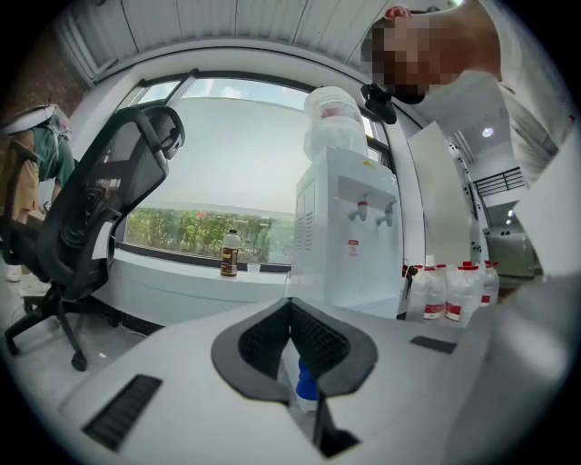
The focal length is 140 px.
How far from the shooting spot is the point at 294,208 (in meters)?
1.05

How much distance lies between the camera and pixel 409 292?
80.7 cm

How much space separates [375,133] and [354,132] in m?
1.78

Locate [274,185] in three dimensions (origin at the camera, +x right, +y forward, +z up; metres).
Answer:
(-0.132, 1.030, 0.364)

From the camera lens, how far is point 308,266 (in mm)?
391

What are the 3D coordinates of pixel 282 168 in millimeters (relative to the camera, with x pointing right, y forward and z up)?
(-72, 1061, 526)

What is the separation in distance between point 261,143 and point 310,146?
0.78 meters

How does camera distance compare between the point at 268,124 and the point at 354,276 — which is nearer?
the point at 354,276

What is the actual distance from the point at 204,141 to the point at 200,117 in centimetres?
34.4

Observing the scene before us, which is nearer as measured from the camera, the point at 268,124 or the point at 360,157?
the point at 360,157

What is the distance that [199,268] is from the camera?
0.70 metres

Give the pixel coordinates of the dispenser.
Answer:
[349,235]

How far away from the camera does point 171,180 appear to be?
0.82 metres

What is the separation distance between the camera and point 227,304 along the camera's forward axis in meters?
0.55

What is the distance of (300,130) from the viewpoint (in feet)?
3.79

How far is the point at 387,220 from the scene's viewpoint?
354 mm

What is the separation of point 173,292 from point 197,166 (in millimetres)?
912

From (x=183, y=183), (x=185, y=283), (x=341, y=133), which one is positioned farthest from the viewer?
(x=183, y=183)
